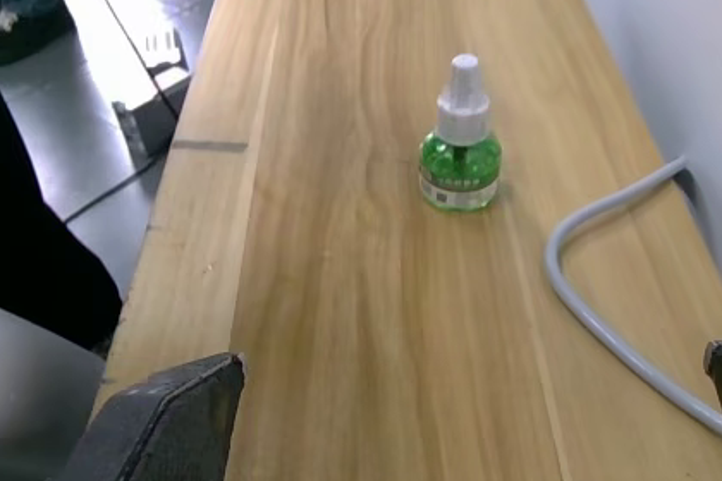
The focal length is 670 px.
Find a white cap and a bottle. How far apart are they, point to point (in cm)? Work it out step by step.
White cap: at (463, 102), depth ≈ 34.7 cm
Bottle: at (459, 153), depth ≈ 36.0 cm
Gap in the image plane ≈ 2.4 cm
Depth gap = 36.0 - 34.7 = 1.3 cm
Distance = √(gap in the image plane² + depth gap²) = √(2.4² + 1.3²) = 2.7 cm
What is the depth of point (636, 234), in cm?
35.9
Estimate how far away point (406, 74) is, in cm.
48.4
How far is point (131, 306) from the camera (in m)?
0.339
